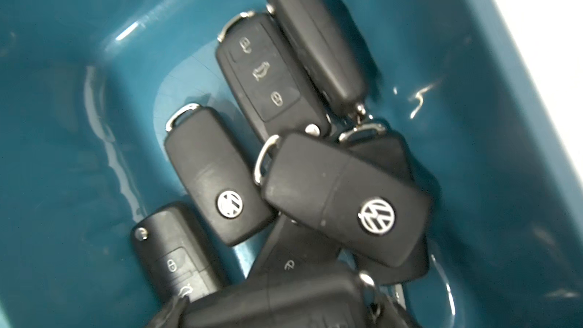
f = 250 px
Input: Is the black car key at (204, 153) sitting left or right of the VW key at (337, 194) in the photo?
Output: left
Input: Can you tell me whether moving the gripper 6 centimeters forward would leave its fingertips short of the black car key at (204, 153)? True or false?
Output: false
